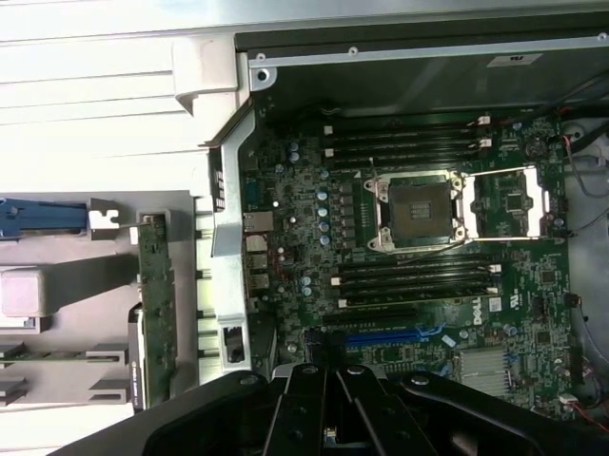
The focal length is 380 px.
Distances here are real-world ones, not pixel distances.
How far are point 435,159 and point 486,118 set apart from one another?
5.5cm

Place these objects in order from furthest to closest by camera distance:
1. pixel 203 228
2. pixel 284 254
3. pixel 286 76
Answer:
pixel 203 228
pixel 284 254
pixel 286 76

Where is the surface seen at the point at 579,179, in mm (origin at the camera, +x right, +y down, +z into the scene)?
(249, -48, 334)

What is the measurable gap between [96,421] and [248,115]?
1.157ft

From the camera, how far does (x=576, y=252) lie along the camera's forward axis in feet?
1.205

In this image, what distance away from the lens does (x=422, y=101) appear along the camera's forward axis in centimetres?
31.5

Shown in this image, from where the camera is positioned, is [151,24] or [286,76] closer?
[286,76]

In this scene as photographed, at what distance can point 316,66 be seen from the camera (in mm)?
204

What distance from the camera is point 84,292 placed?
277 millimetres

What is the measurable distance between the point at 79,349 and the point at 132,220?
0.451ft

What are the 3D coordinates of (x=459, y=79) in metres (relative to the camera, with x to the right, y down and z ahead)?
(0.113, -0.111, 0.269)

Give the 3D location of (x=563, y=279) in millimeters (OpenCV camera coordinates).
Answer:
(251, 45, 357)

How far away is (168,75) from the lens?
1.195ft

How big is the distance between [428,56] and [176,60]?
0.138m

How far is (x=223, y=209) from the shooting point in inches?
8.53

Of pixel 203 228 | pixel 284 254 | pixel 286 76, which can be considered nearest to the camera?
pixel 286 76

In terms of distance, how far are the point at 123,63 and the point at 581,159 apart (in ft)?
1.514

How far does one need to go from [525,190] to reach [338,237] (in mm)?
165

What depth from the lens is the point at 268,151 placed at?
34.9 centimetres

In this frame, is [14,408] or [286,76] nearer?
[286,76]

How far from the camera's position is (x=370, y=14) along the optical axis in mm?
361

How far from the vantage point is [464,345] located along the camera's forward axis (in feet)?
1.171
